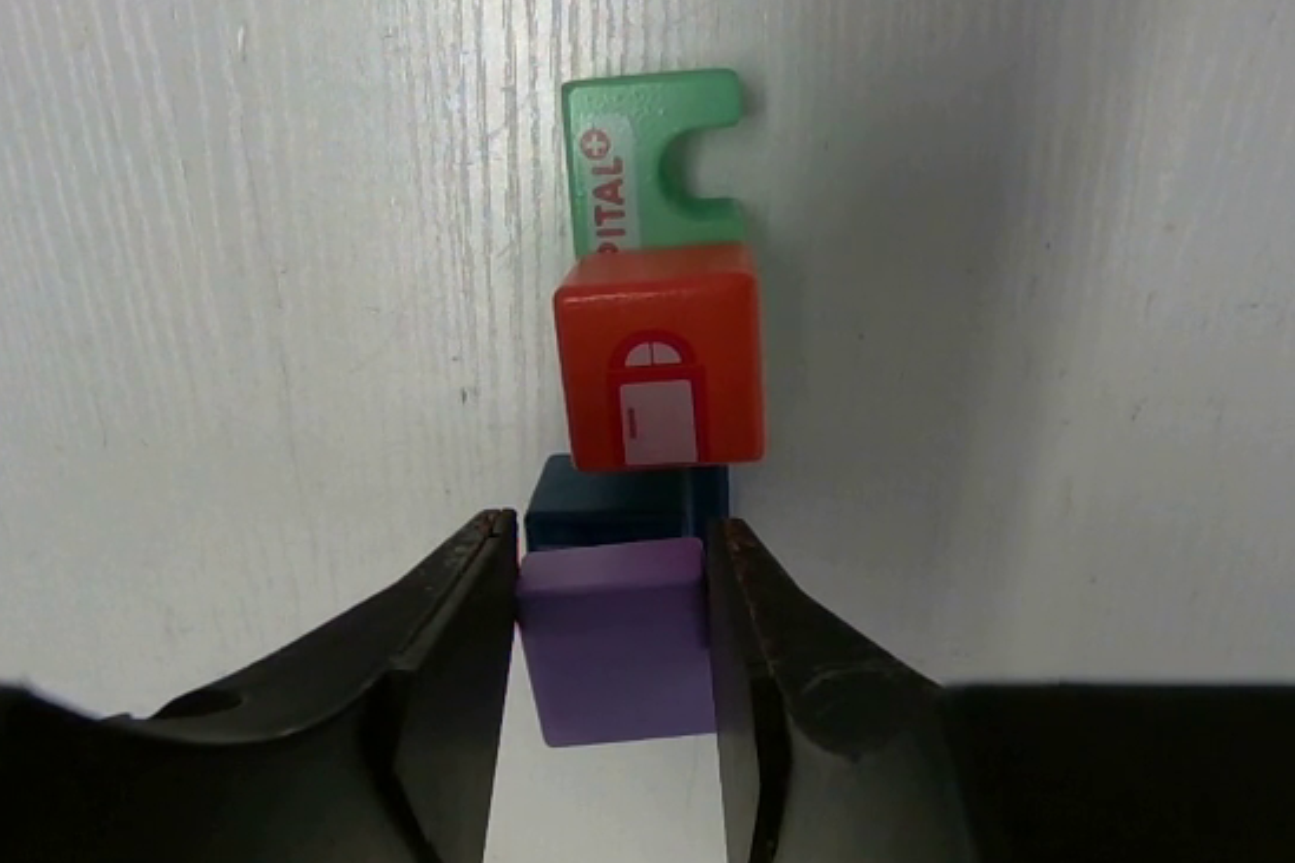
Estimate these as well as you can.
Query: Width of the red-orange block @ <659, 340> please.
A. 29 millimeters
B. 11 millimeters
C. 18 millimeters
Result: A
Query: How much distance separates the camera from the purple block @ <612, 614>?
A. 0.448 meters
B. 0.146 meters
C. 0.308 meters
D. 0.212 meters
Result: B
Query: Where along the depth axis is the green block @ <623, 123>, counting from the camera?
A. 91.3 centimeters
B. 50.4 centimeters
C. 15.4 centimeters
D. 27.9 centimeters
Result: C
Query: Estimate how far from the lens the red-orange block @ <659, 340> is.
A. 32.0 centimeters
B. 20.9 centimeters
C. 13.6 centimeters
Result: C
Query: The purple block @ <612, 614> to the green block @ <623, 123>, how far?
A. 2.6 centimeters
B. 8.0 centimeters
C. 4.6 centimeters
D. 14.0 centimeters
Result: B
